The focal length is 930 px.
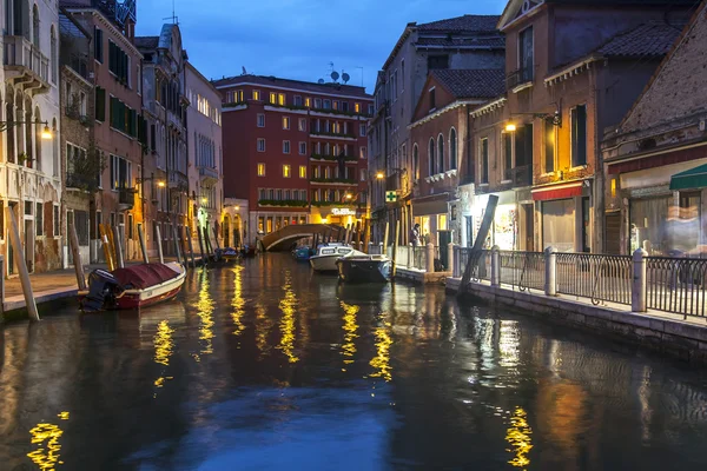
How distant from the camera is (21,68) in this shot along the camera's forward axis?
26203 mm

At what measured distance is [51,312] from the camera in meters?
19.8

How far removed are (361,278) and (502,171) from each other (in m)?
6.54

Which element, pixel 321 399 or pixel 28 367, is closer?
pixel 321 399

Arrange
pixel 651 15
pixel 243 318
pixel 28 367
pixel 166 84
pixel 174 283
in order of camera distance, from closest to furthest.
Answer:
pixel 28 367, pixel 243 318, pixel 174 283, pixel 651 15, pixel 166 84

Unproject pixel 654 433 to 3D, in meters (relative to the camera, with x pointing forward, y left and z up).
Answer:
(7.80, -2.53, -1.67)

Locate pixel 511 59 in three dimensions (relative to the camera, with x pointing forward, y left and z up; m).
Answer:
(31.34, -5.34, 5.93)

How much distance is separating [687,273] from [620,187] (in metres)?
11.2

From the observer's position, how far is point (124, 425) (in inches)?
324

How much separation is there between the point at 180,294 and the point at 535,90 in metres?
12.8

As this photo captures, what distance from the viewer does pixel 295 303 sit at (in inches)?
896

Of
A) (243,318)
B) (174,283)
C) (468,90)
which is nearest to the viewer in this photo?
(243,318)

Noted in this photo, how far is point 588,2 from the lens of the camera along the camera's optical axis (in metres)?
28.0

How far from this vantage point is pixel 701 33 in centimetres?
1977

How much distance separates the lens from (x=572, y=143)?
2688cm

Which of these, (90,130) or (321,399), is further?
(90,130)

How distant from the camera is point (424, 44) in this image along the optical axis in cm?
4419

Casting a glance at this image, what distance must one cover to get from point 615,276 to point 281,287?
1593 cm

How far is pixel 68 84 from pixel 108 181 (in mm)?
6828

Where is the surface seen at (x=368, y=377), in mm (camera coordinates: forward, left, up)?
(10812, -171, -1650)

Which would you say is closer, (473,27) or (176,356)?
(176,356)

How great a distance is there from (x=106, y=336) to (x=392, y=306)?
748 centimetres

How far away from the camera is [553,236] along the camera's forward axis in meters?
28.8
